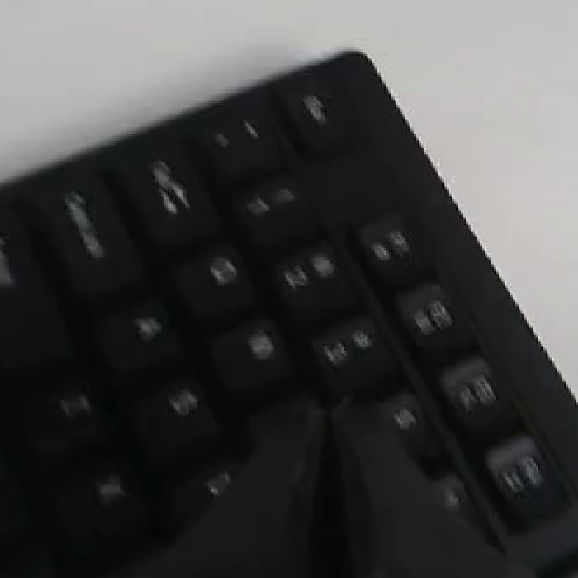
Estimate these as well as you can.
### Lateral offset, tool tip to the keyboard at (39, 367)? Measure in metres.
0.056m to the left.

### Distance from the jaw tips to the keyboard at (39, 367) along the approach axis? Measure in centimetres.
5.5cm.

